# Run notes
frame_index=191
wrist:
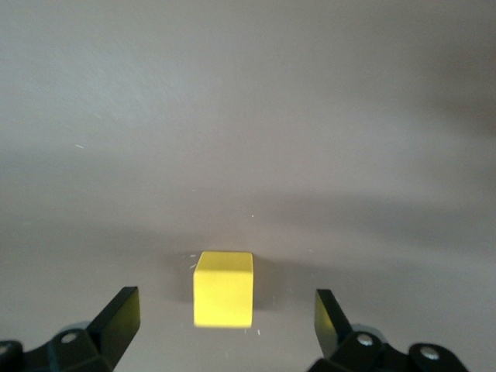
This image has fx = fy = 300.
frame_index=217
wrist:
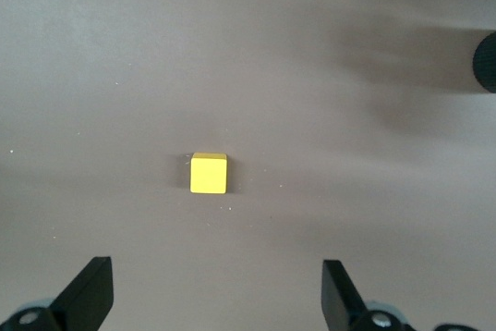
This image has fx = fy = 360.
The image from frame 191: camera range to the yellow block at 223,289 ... 247 mm
